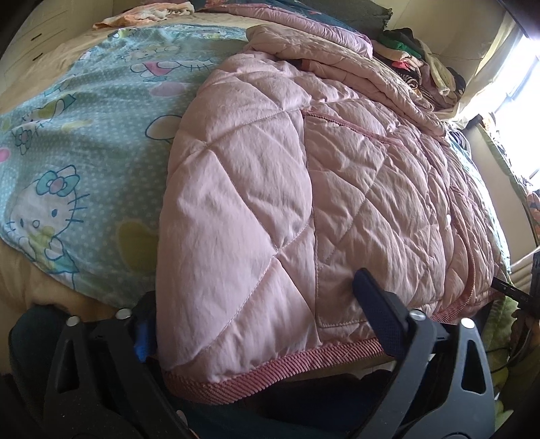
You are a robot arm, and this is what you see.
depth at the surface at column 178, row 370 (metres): 0.06
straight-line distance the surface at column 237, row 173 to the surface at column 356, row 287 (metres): 0.09
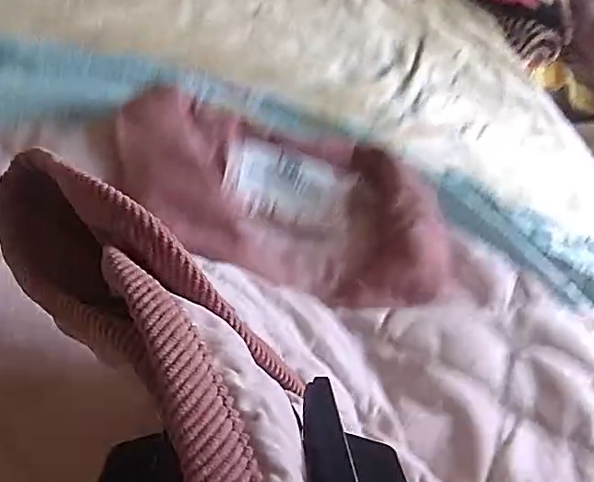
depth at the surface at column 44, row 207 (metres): 0.14
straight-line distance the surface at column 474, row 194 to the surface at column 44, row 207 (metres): 0.46
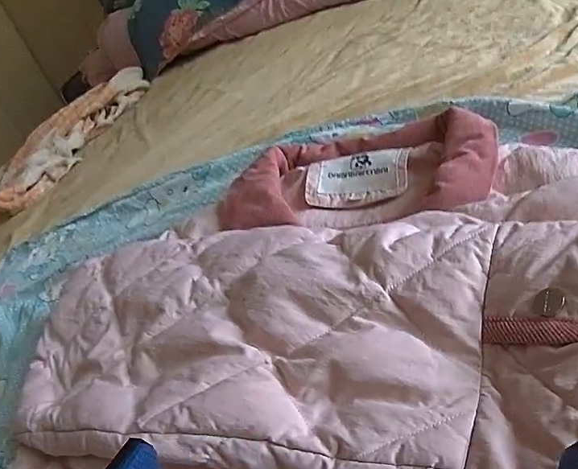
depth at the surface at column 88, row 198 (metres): 0.78
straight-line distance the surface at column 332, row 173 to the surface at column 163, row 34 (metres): 1.00
